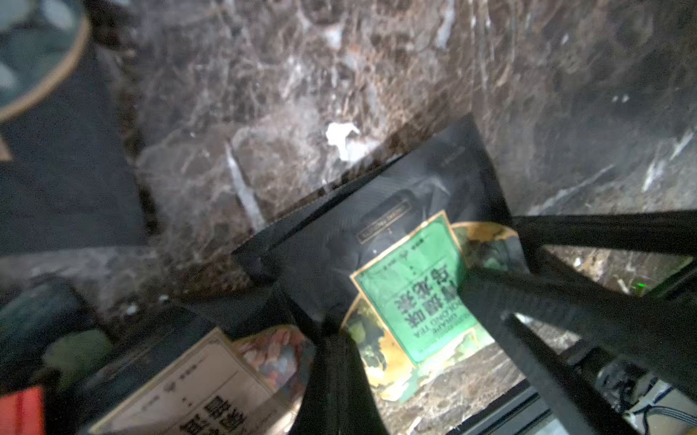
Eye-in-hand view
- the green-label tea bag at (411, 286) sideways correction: Right: 24 mm
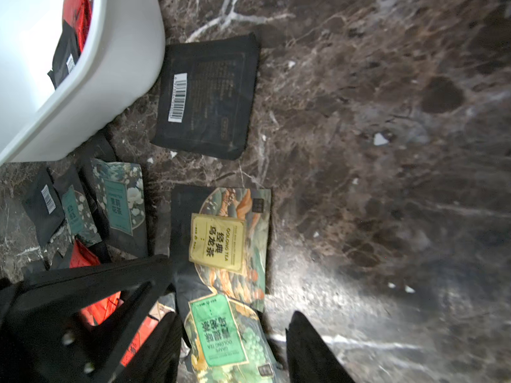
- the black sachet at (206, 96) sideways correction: Left: 20 mm
